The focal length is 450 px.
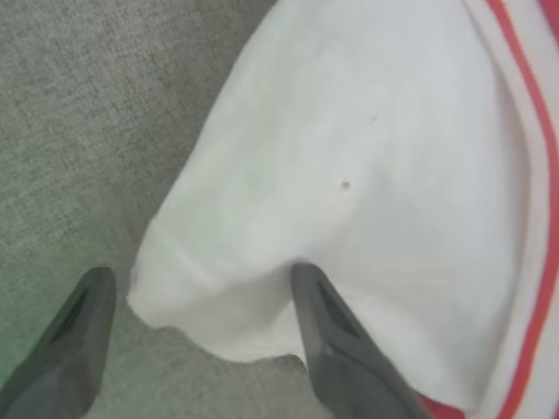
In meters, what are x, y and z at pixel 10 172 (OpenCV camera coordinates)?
(-0.064, -0.009, 0.098)

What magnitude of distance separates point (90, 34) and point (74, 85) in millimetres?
14

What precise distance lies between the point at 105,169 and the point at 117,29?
0.119ft

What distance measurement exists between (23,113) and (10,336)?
0.05 metres

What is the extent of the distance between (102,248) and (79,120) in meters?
0.03

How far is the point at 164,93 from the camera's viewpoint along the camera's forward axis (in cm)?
11.6

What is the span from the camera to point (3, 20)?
96 millimetres

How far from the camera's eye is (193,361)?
0.12 meters

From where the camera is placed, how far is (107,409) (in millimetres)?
114

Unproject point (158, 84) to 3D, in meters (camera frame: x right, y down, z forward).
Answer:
(-0.032, -0.033, 0.115)

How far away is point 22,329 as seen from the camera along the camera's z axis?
0.10 metres

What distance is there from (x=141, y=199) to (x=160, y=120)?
22 mm

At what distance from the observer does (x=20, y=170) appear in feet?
0.33

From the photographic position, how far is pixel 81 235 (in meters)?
0.11

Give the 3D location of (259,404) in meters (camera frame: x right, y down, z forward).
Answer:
(-0.006, 0.060, 0.138)

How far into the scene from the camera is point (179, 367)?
12.3 cm

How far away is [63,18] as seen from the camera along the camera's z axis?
0.10 meters
